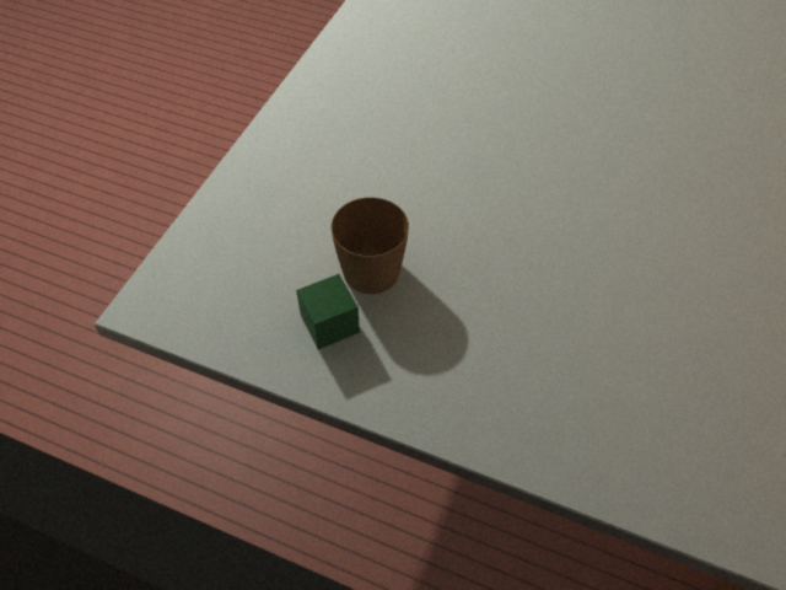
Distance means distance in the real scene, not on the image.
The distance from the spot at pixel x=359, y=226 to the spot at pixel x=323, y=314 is 15.6 centimetres.
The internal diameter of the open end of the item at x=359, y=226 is 9.6 centimetres.
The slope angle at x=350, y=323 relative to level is 90°.
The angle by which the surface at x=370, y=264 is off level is 85°.
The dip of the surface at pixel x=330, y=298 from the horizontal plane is 0°.
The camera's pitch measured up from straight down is 35°.
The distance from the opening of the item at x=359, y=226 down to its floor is 8.9 centimetres.
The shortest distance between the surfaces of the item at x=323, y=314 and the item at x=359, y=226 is 1.5 centimetres.
